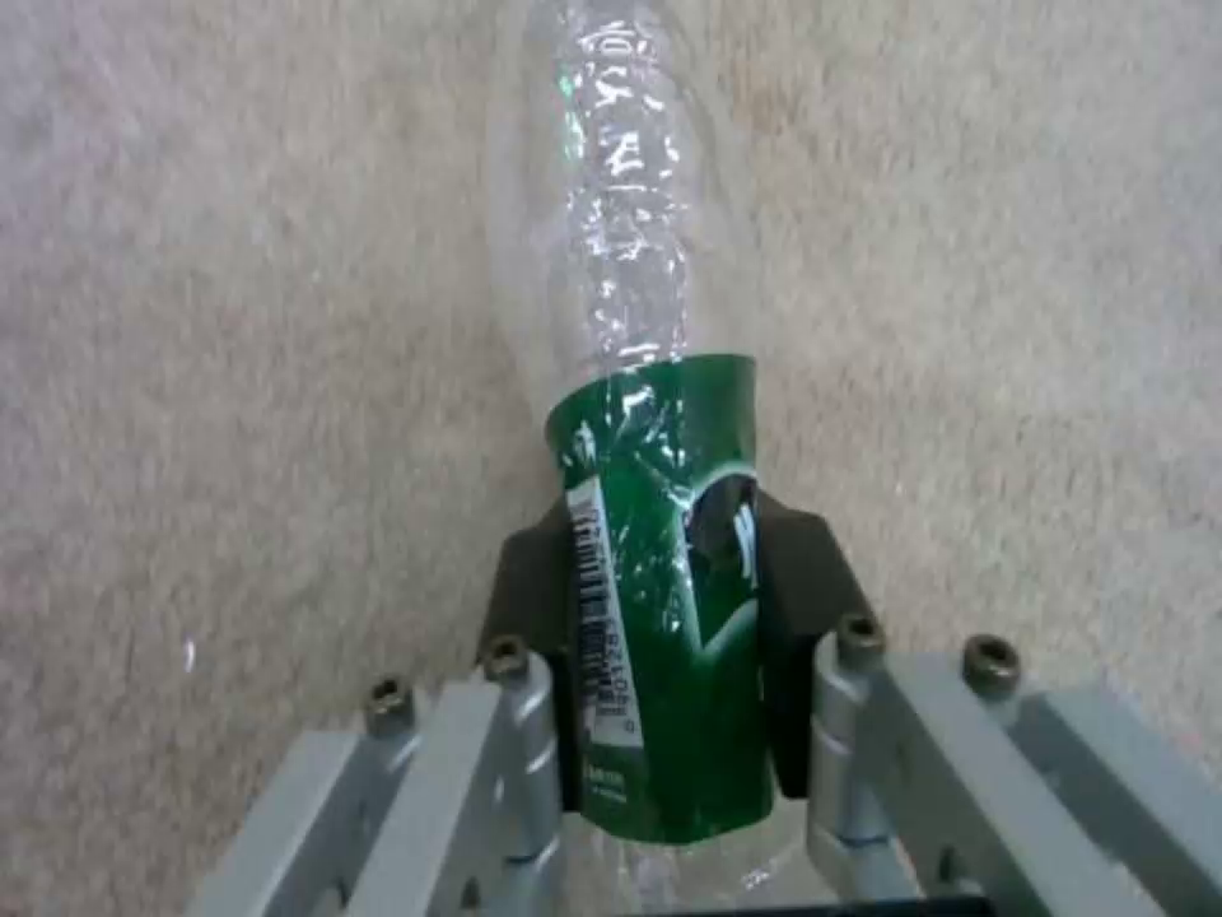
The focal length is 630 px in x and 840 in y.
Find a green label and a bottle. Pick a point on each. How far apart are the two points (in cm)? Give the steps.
Green label: at (656, 441), depth ≈ 10.5 cm
Bottle: at (621, 246), depth ≈ 11.3 cm
Offset in the image plane ≈ 2.7 cm
Depth offset = 11.3 - 10.5 = 0.8 cm
Distance = √(offset in the image plane² + depth offset²) = √(2.7² + 0.8²) = 2.8 cm
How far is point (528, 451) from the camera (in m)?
0.151
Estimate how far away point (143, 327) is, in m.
0.130
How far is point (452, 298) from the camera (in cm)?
15.0
